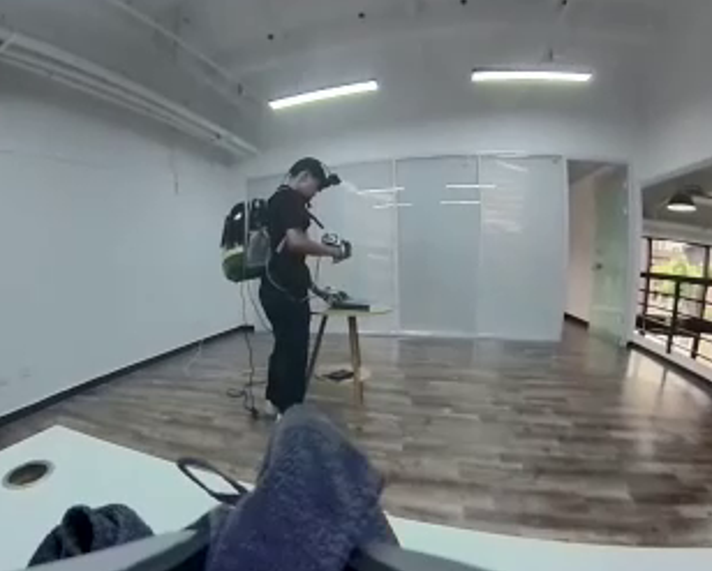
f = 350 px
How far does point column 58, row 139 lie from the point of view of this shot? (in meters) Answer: 2.285 meters or so.
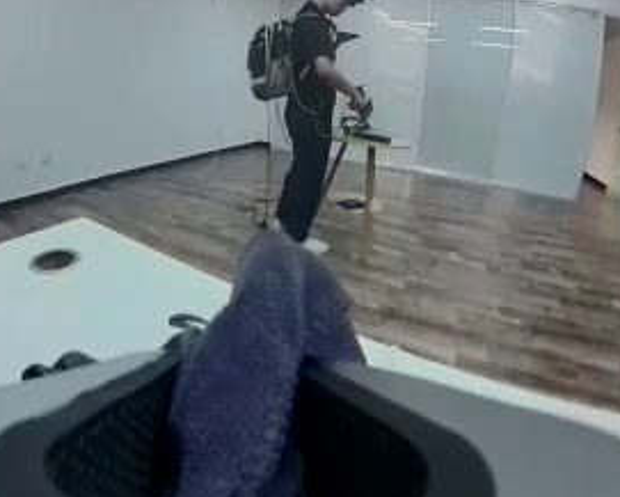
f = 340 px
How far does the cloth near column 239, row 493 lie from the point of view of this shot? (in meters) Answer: 0.079 meters or so.
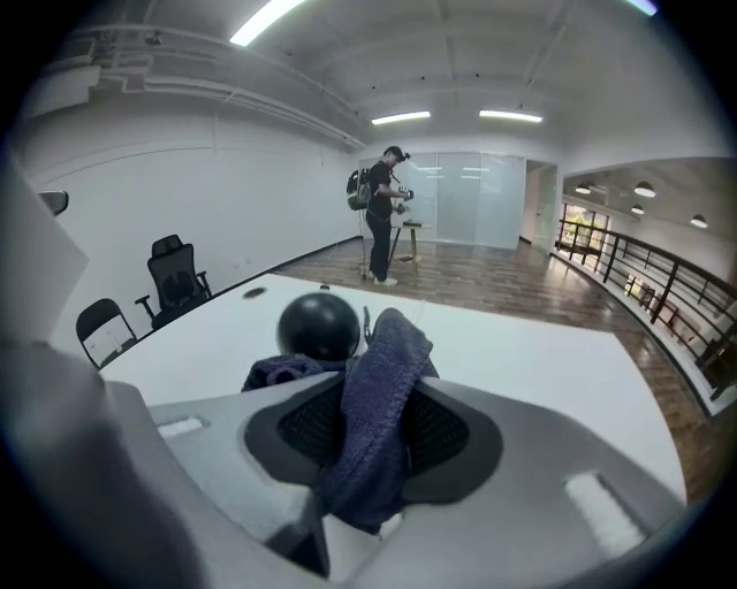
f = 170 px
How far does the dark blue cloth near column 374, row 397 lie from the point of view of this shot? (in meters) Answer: 0.076 meters or so.
